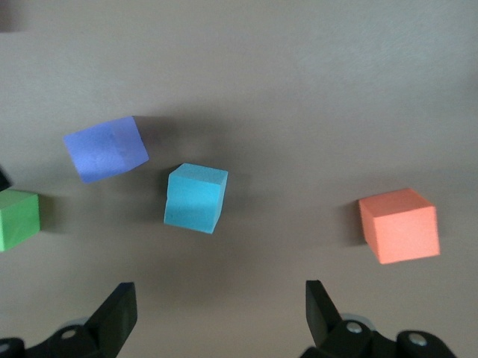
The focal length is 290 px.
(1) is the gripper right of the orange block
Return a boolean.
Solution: false
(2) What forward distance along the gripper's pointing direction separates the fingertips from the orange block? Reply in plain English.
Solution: 14.4 cm.
